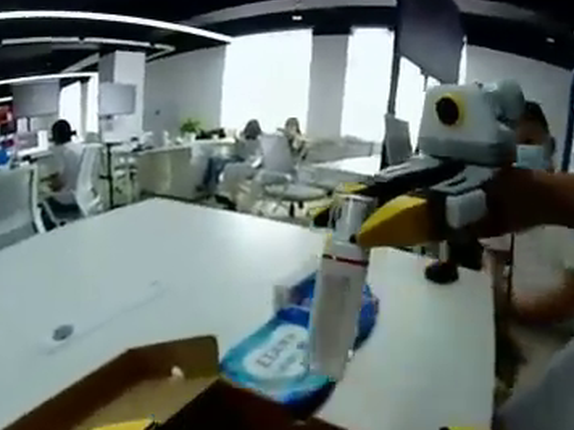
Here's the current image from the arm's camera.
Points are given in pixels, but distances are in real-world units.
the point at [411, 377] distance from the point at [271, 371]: 193 mm
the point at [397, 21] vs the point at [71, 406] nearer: the point at [71, 406]
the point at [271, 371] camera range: 358 mm
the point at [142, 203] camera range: 1196 mm
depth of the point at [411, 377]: 396 mm
